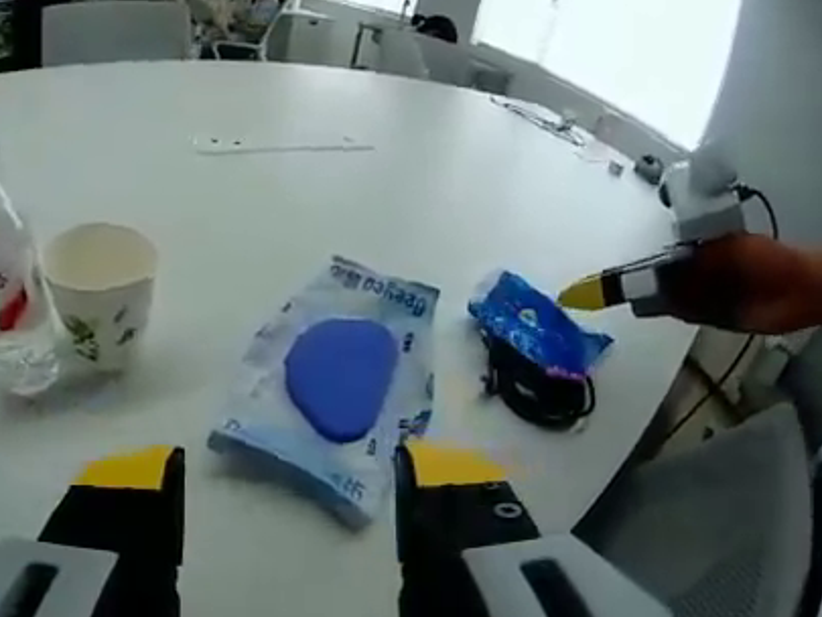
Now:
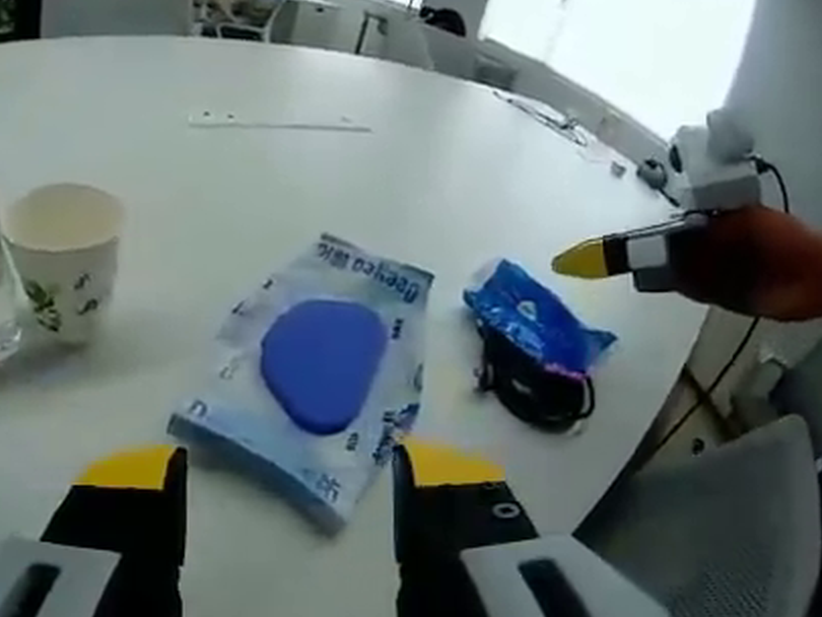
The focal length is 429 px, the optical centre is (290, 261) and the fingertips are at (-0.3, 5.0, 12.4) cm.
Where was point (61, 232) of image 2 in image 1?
[99, 271]
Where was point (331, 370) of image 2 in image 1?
[349, 383]
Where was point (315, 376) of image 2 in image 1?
[335, 390]
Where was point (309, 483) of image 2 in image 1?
[337, 486]
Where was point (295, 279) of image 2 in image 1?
[311, 301]
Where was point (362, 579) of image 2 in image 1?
[372, 576]
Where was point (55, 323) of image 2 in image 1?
[94, 353]
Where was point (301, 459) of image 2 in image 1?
[328, 465]
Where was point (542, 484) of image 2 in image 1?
[545, 481]
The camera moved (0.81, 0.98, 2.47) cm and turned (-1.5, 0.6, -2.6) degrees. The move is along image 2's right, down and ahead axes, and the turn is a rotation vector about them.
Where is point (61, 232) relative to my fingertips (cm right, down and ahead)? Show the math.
Match in image 1: (99, 271)
Lens distortion: too large to triangulate
Depth by eye ≈ 22.0 cm
Right of the camera ≈ -13.1 cm
Down from the camera ≈ -1.7 cm
Offset = (right, down, depth) - fingertips = (-13.1, -1.7, 22.0) - (-0.3, 5.0, 12.4) = (-12.8, -6.7, 9.6) cm
Between the fingers? no
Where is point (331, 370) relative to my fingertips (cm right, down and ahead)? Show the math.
Match in image 1: (349, 383)
Lens distortion: small
With the camera's turn undone = (349, 383) rotated by (1.5, -0.6, 2.6) degrees = (339, 373)
Parallax in x = 339 - 331 = 8 px, too small to triangulate
Depth by eye ≈ 25.8 cm
Right of the camera = (x - centre x) · depth / focal length = (331 - 290) · 25.8 / 429 = 2.5 cm
Down from the camera = (y - centre y) · depth / focal length = (370 - 261) · 25.8 / 429 = 6.6 cm
Offset = (right, down, depth) - fingertips = (2.5, 6.6, 25.8) - (-0.3, 5.0, 12.4) = (2.8, 1.6, 13.4) cm
Between the fingers? no
